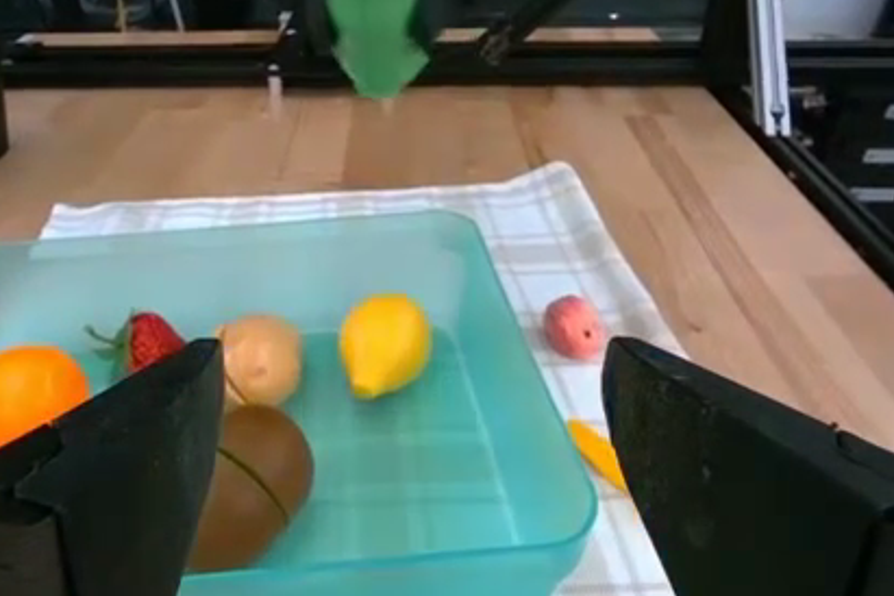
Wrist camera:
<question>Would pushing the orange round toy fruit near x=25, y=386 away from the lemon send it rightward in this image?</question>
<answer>No.</answer>
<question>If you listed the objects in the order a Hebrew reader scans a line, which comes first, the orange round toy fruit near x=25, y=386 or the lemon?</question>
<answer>The lemon.</answer>
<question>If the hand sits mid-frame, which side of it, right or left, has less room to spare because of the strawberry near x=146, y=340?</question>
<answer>Left.</answer>
